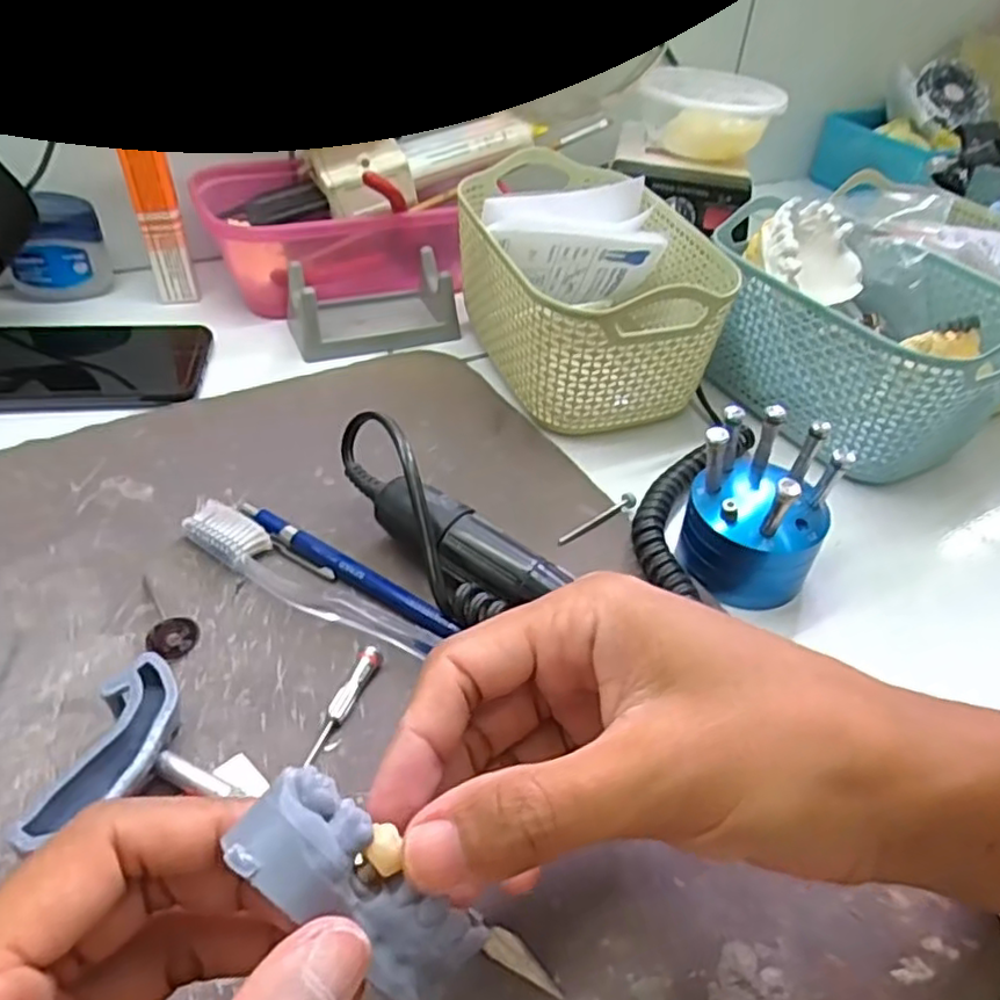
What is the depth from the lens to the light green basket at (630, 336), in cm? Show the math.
Opposite edges: (562, 155), (564, 435)
Physical size parallel to the image plane: about 16.1 cm
Size in the image = sqrt((564 - 562)^2 + (435 - 155)^2) = 280 px
Focal length: about 740 px
Depth = focal length * physical size / size in the image = 740 * 16.1 / 280 = 42.6 cm
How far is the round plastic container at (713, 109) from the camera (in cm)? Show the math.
Opposite edges: (637, 89), (785, 111)
Physical size parallel to the image plane: about 10.6 cm
Size in the image = sqrt((785 - 637)^2 + (111 - 89)^2) = 150 px
Depth = focal length * physical size / size in the image = 740 * 10.6 / 150 = 52.3 cm
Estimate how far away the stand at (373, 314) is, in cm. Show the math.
Opposite edges: (286, 317), (455, 294)
Physical size parallel to the image plane: about 10.4 cm
Size in the image = sqrt((455 - 286)^2 + (317 - 294)^2) = 171 px
Depth = focal length * physical size / size in the image = 740 * 10.4 / 171 = 45.0 cm
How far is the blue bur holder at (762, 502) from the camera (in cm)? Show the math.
Opposite edges: (785, 408), (717, 600)
Physical size parallel to the image plane: about 8.7 cm
Size in the image = sqrt((785 - 717)^2 + (600 - 408)^2) = 204 px
Depth = focal length * physical size / size in the image = 740 * 8.7 / 204 = 31.6 cm
